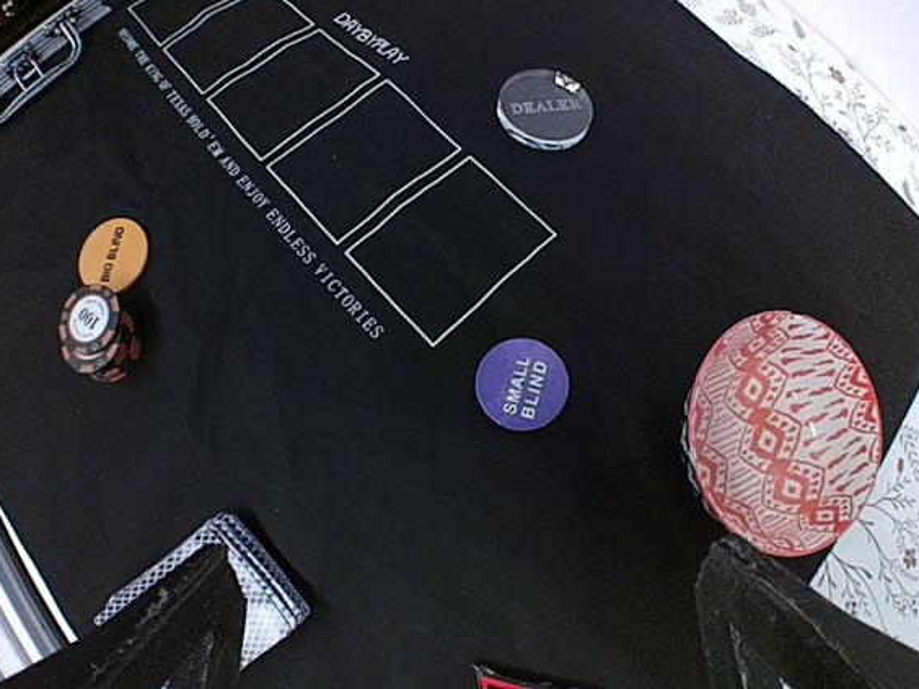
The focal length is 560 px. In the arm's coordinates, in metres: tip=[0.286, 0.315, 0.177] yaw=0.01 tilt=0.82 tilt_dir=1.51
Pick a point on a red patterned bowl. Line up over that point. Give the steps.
Red patterned bowl: pixel (784, 419)
Spot straight below the gripper: (444, 533)
Offset right in the image ≈ 0.185 m
Offset up in the image ≈ 0.045 m
Image right, in the arm's axes = (cos(yaw), sin(yaw)) = (cos(0.01), sin(0.01)) = (1.000, 0.010)
Image up, in the arm's axes = (-sin(yaw), cos(yaw)) = (-0.010, 1.000)
Move = offset right × image right + offset up × image up = 0.185 × (1.000, 0.010) + 0.045 × (-0.010, 1.000) = (0.185, 0.047) m
New position = tip + move = (0.286, 0.315) + (0.185, 0.047) = (0.471, 0.362) m
Distance to move = √(0.185² + 0.047²) = 0.191 m
Lined up before moving (within 0.02 m)? 0.191 ≥ 0.02, so no
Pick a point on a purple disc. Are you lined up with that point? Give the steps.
Purple disc: pixel (520, 378)
Spot straight below the gripper: (444, 533)
Offset right in the image ≈ 0.039 m
Offset up in the image ≈ 0.076 m
Image right, in the arm's axes = (cos(yaw), sin(yaw)) = (cos(0.01), sin(0.01)) = (1.000, 0.010)
Image up, in the arm's axes = (-sin(yaw), cos(yaw)) = (-0.010, 1.000)
Move = offset right × image right + offset up × image up = 0.039 × (1.000, 0.010) + 0.076 × (-0.010, 1.000) = (0.038, 0.076) m
New position = tip + move = (0.286, 0.315) + (0.038, 0.076) = (0.324, 0.391) m
Distance to move = √(0.038² + 0.076²) = 0.085 m
Lined up (within 0.02 m)? 0.085 ≥ 0.02, so no
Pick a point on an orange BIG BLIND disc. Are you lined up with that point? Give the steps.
Orange BIG BLIND disc: pixel (114, 253)
Spot straight below the gripper: (444, 533)
Offset right in the image ≈ -0.194 m
Offset up in the image ≈ 0.145 m
Image right, in the arm's axes = (cos(yaw), sin(yaw)) = (cos(0.01), sin(0.01)) = (1.000, 0.010)
Image up, in the arm's axes = (-sin(yaw), cos(yaw)) = (-0.010, 1.000)
Move = offset right × image right + offset up × image up = -0.194 × (1.000, 0.010) + 0.145 × (-0.010, 1.000) = (-0.195, 0.143) m
New position = tip + move = (0.286, 0.315) + (-0.195, 0.143) = (0.091, 0.458) m
Distance to move = √((-0.195)² + 0.143²) = 0.242 m
Lined up (within 0.02 m)? 0.242 ≥ 0.02, so no
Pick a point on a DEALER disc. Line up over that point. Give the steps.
DEALER disc: pixel (546, 111)
Spot straight below the gripper: (444, 533)
Offset right in the image ≈ 0.065 m
Offset up in the image ≈ 0.241 m
Image right, in the arm's axes = (cos(yaw), sin(yaw)) = (cos(0.01), sin(0.01)) = (1.000, 0.010)
Image up, in the arm's axes = (-sin(yaw), cos(yaw)) = (-0.010, 1.000)
Move = offset right × image right + offset up × image up = 0.065 × (1.000, 0.010) + 0.241 × (-0.010, 1.000) = (0.063, 0.242) m
New position = tip + move = (0.286, 0.315) + (0.063, 0.242) = (0.349, 0.557) m
Distance to move = √(0.063² + 0.242²) = 0.250 m
Lined up before moving (within 0.02 m)? 0.250 ≥ 0.02, so no
